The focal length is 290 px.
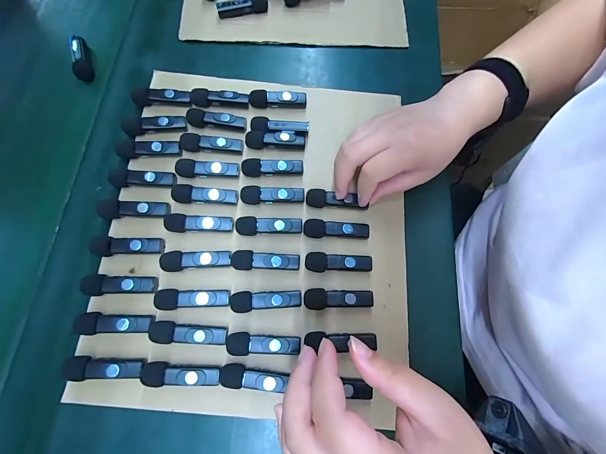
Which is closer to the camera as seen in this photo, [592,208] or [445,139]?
[592,208]

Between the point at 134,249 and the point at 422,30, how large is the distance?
43.0cm

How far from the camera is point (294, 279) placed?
289 millimetres

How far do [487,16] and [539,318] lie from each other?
825mm

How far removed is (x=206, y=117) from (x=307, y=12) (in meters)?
0.212

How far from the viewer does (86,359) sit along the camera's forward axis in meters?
0.249

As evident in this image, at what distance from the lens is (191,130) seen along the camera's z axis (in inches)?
12.87

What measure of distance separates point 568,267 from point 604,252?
0.022 metres

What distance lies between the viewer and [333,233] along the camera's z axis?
29.2 cm

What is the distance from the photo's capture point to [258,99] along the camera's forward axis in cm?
33.6

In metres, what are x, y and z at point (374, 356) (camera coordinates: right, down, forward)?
(0.041, 0.075, 0.170)

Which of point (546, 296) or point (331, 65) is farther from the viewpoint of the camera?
point (331, 65)

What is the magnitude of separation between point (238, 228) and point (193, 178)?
0.077 m

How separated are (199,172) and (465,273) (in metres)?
0.329

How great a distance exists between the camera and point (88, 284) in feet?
0.864

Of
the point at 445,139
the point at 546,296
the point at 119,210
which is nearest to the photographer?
the point at 546,296

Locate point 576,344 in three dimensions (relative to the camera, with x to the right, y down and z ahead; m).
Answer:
(0.179, 0.077, 0.193)

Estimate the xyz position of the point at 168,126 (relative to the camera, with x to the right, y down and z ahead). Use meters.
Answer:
(-0.146, -0.109, 0.319)

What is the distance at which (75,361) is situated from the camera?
0.248 meters

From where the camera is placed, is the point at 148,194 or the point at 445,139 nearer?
the point at 445,139

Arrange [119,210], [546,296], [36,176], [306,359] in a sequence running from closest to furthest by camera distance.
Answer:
[306,359]
[546,296]
[119,210]
[36,176]

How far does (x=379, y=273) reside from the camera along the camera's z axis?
29.4 centimetres

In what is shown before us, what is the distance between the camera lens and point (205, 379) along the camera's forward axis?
0.248m
